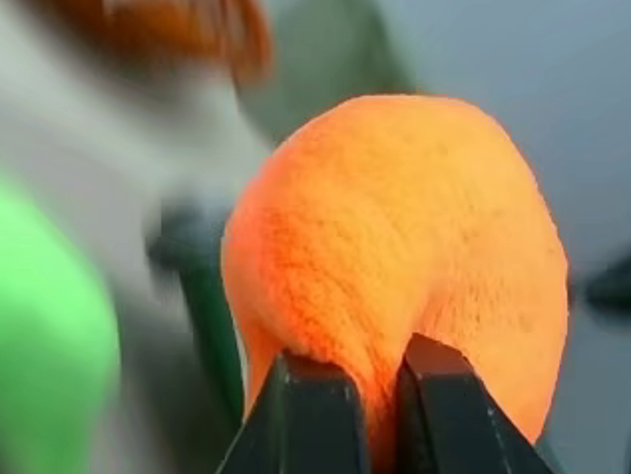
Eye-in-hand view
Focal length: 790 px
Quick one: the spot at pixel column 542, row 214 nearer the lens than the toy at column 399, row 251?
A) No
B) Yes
A
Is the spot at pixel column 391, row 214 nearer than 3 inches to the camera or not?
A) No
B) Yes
A
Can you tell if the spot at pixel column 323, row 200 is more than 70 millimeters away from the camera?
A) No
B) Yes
B
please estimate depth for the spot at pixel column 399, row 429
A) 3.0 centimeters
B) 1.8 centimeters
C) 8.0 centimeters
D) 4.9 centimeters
C
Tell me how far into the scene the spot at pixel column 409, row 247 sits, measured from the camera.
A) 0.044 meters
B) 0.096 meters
B
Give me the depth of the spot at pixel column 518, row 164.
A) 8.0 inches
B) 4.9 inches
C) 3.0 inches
B
